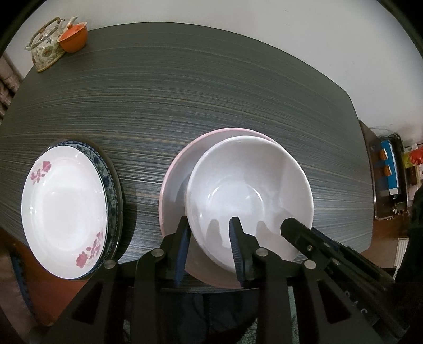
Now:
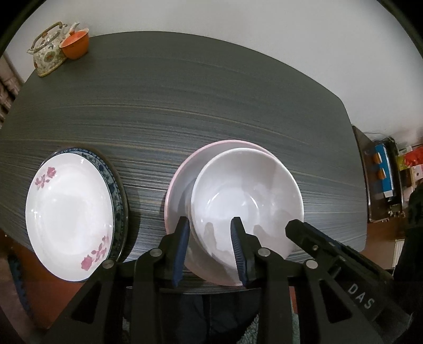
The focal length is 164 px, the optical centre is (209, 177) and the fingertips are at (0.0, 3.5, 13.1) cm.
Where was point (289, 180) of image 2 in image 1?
[298, 172]
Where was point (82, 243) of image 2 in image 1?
[77, 239]
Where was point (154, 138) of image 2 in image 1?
[152, 128]
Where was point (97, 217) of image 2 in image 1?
[92, 212]
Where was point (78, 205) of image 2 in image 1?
[73, 199]
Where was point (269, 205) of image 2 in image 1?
[275, 200]
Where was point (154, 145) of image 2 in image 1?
[152, 135]
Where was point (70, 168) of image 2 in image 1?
[65, 161]
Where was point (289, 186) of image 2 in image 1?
[298, 179]
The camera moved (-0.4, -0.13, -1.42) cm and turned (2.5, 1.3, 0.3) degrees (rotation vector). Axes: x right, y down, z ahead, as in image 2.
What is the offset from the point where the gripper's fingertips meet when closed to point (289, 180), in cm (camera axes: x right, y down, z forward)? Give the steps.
Match in image 1: (298, 172)
Lens distortion: too large to triangulate
Depth by eye ≈ 15.6 cm
Right of the camera ≈ 8.3 cm
Down from the camera ≈ 0.3 cm
Offset = (right, down, depth) - fingertips = (8.3, 0.3, 15.6) - (0.0, 3.5, 13.1) = (8.3, -3.2, 2.5) cm
Between the fingers? no
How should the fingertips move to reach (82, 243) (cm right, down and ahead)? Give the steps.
Match in image 1: (77, 239)
Lens distortion: too large to triangulate
Depth by eye ≈ 15.9 cm
Right of the camera ≈ -17.3 cm
Down from the camera ≈ 8.9 cm
Offset = (right, down, depth) - fingertips = (-17.3, 8.9, 15.9) - (0.0, 3.5, 13.1) = (-17.3, 5.4, 2.8) cm
Between the fingers? no
